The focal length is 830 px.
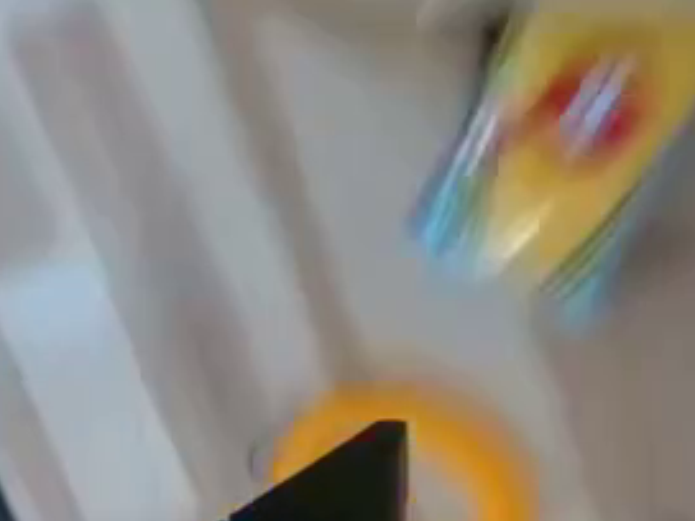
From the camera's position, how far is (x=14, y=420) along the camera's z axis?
205 mm

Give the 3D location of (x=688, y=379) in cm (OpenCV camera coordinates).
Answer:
(5.9, 2.1, 13.6)

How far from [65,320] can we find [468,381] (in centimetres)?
9.1

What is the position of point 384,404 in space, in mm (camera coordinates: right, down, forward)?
(8, 28, 162)

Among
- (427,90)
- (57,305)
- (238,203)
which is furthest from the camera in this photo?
(57,305)

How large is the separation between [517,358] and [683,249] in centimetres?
3.6

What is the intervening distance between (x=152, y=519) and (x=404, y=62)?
11.8 centimetres

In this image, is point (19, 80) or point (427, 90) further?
point (19, 80)

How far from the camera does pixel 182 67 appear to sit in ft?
0.541

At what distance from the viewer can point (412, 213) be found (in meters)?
0.151

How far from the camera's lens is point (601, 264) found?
0.127 metres

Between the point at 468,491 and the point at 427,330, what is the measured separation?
0.107 feet

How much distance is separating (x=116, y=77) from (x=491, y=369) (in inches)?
3.60

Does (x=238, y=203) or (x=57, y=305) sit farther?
(x=57, y=305)

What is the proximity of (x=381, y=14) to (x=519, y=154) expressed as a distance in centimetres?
4.3

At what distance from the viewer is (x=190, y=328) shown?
7.01 inches

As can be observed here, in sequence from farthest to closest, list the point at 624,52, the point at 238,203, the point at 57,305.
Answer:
the point at 57,305 → the point at 238,203 → the point at 624,52

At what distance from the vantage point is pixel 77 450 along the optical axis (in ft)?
0.653

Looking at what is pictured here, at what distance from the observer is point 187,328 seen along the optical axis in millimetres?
178

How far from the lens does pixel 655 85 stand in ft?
0.345

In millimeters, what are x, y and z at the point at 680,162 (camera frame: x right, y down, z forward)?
(54, -16, 129)

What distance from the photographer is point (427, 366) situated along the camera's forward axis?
15.7 cm

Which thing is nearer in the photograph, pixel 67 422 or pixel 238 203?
pixel 238 203
